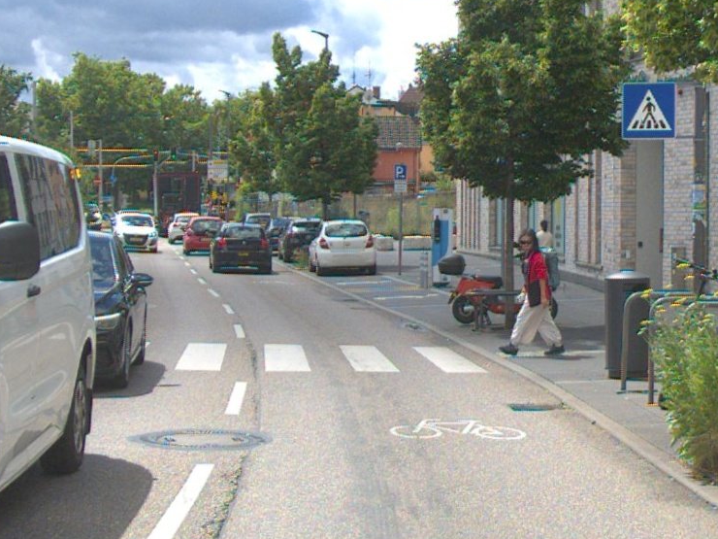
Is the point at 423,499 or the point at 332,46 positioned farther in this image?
the point at 332,46

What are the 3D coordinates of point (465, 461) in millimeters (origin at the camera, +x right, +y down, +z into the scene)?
(718, 1233, 10533)

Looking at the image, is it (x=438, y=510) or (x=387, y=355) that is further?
(x=387, y=355)

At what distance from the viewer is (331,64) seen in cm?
5030

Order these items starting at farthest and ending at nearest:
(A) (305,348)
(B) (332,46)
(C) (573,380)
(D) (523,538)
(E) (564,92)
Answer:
(B) (332,46), (E) (564,92), (A) (305,348), (C) (573,380), (D) (523,538)

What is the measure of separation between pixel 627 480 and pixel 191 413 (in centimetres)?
474

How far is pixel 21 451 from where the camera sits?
7927 mm

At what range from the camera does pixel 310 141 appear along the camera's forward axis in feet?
160

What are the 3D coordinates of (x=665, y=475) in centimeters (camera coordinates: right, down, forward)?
(197, 126, 996)

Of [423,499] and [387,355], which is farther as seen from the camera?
[387,355]

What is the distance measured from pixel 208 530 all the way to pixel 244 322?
57.3 ft

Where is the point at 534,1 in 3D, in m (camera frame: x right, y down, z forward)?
(2.71, -3.96, 24.12)

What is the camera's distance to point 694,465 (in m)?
10.1

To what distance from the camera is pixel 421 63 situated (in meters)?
24.2

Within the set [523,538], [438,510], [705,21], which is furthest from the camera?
[705,21]

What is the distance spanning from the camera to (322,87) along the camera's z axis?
4885 centimetres

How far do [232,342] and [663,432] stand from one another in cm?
1058

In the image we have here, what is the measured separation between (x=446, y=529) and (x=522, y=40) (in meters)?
16.3

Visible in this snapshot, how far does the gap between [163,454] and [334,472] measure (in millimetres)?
1360

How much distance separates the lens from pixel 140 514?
8.62 meters

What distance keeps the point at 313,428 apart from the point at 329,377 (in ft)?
14.8

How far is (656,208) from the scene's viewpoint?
105 feet

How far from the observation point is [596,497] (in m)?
9.22
